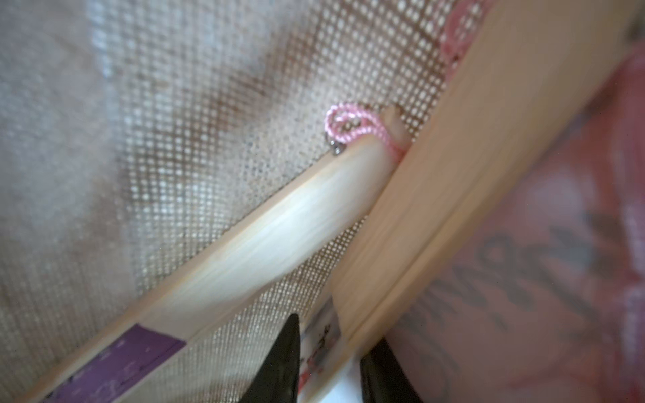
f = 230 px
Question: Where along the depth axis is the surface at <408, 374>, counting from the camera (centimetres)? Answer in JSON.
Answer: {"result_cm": 8.6}

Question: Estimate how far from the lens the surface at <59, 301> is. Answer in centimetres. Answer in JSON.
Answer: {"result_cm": 7.7}

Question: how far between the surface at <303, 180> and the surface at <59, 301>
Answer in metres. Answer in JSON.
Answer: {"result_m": 0.092}

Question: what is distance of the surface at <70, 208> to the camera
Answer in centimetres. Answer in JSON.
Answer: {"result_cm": 6.0}

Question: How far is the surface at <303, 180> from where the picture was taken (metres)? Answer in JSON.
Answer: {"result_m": 0.068}

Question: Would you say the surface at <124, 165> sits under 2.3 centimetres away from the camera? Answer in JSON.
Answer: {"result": false}

